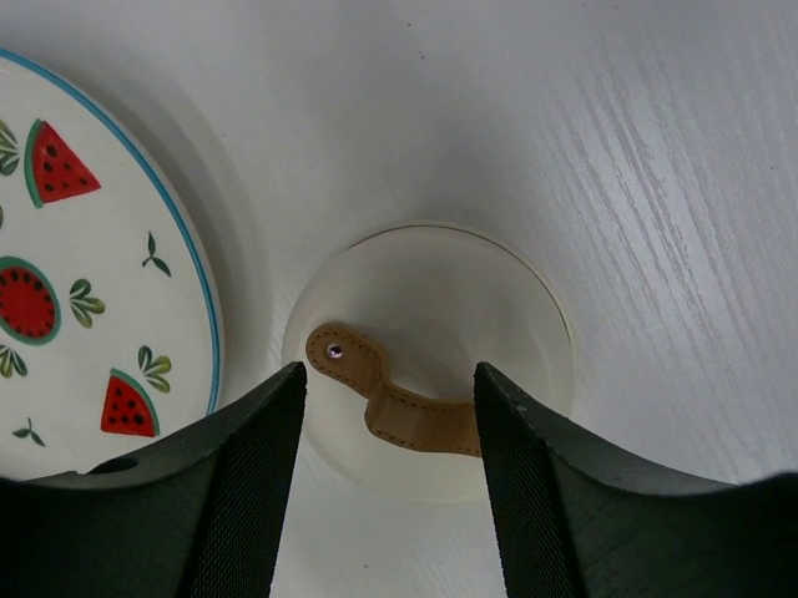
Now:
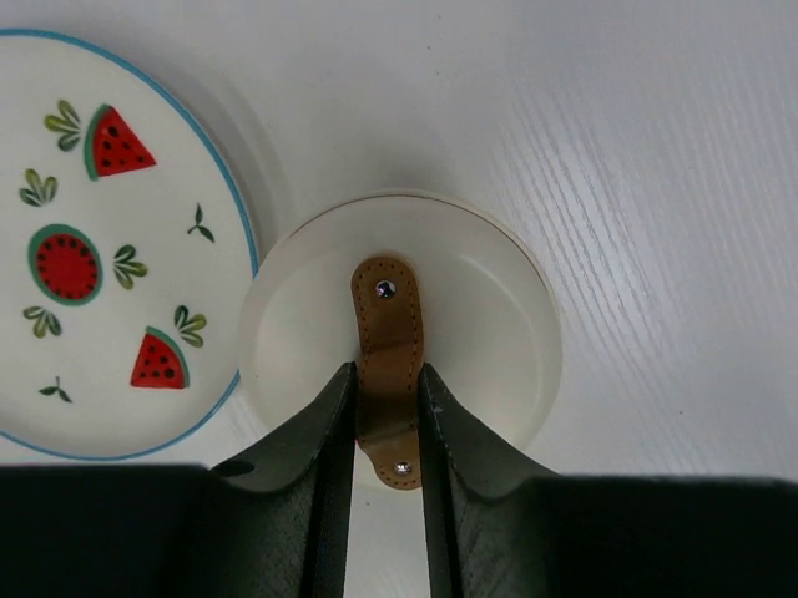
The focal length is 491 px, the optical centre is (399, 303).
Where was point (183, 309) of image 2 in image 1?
[147, 350]
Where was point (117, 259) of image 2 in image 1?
[73, 295]
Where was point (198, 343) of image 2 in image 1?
[165, 387]
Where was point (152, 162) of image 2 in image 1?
[96, 185]
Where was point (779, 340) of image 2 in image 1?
out of view
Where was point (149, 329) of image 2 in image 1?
[113, 371]
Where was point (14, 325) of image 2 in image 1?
out of view
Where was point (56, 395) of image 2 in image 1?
[29, 438]
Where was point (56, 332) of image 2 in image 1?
[22, 372]
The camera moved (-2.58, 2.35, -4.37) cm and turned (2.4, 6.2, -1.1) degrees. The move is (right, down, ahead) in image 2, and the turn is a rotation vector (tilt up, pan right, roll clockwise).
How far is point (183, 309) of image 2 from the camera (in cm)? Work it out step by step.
In image 1: (147, 350)
Lens distortion: small
With the camera's turn undone = (147, 350) rotated by (-2.4, -6.2, 1.1) degrees = (73, 369)
Parallax in x = 73 - 183 = -110 px
Pixels from centre = 73 - 399 = -326 px
Depth = (focal length * move right - pixels from centre * move ahead) / parallax = (491 * (-2.58) - (-326) * (-4.37)) / (-110) = (-1266.78 - 1424.62) / (-110) = -2691.4 / (-110) = 24.5 cm
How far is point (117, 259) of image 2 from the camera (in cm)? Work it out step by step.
In image 1: (73, 295)
Lens distortion: small
With the camera's turn undone = (73, 295) rotated by (-2.4, -6.2, 1.1) degrees = (-10, 308)
Parallax in x = -10 - 117 = -127 px
Pixels from centre = -10 - 399 = -409 px
Depth = (focal length * move right - pixels from centre * move ahead) / parallax = (491 * (-2.58) - (-409) * (-4.37)) / (-127) = (-1266.78 - 1787.33) / (-127) = -3054.11 / (-127) = 24.0 cm
